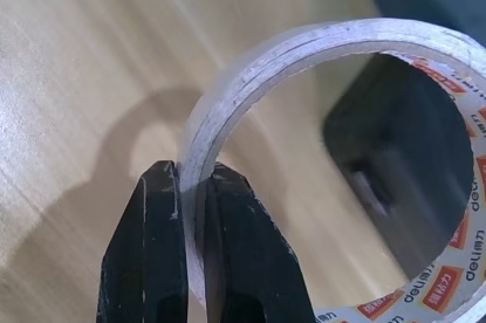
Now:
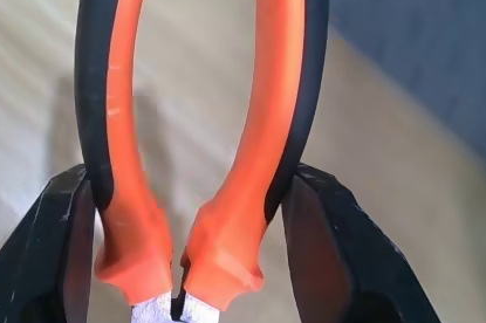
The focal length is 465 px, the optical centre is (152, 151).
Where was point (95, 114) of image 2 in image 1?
moved
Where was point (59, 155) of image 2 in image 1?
out of view
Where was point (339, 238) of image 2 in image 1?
on the gripper
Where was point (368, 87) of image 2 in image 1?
out of view
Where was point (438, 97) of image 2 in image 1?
out of view
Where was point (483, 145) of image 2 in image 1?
out of view
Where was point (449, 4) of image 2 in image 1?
out of view
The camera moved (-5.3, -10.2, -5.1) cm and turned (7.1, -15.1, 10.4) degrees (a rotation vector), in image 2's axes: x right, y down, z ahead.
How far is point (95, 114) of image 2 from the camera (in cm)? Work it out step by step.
Match in image 1: it moved, so can't triangulate
Estimated depth ≈ 10.2 cm
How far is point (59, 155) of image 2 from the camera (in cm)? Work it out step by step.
Match in image 1: out of view, so can't triangulate
Estimated depth ≈ 20.5 cm
